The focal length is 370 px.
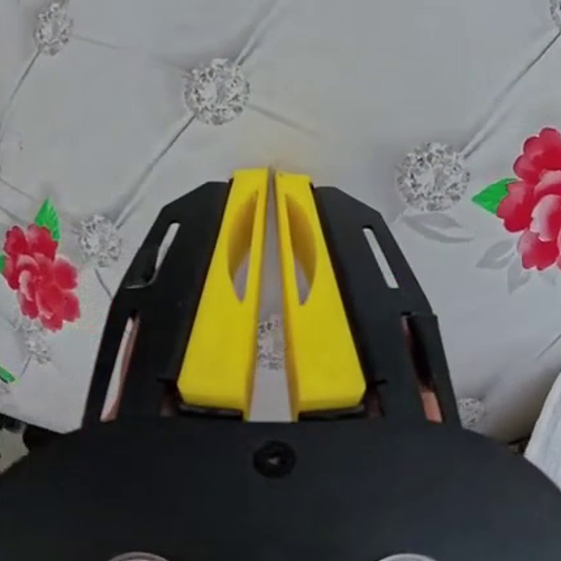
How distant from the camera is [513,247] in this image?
155 mm

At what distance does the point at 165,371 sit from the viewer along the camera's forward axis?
7.0cm

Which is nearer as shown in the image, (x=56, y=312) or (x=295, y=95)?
(x=295, y=95)

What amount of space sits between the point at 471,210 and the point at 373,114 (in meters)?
0.06

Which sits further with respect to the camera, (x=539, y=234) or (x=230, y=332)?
(x=539, y=234)

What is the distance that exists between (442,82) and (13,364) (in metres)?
0.35

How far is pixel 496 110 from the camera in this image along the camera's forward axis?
132mm

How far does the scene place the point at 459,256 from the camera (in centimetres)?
16.1

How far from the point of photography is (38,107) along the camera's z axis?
169 millimetres

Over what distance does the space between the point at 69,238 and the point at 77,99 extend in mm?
82

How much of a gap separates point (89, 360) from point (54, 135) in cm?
14.6

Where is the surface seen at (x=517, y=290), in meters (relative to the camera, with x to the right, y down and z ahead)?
(0.116, 0.011, 0.162)

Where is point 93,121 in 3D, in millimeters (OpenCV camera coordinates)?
(-102, -79, 167)

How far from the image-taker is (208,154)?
163mm

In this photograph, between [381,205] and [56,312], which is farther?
[56,312]

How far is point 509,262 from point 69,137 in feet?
0.79

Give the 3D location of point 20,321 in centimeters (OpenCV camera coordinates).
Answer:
(-19.0, 4.2, 23.6)

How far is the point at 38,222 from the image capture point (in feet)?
0.66

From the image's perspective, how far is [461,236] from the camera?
0.16 metres

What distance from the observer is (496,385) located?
18.3 cm

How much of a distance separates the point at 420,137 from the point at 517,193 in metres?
0.05

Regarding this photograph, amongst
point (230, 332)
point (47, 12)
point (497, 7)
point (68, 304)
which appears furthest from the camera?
point (68, 304)

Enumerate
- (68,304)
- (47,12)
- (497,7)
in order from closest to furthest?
(497,7) → (47,12) → (68,304)
